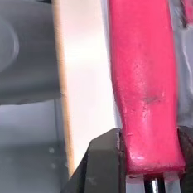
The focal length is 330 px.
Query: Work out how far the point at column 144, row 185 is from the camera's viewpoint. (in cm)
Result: 9.2
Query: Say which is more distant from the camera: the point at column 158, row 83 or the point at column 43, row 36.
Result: point at column 43, row 36
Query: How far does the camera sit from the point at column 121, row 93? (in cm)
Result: 9.3
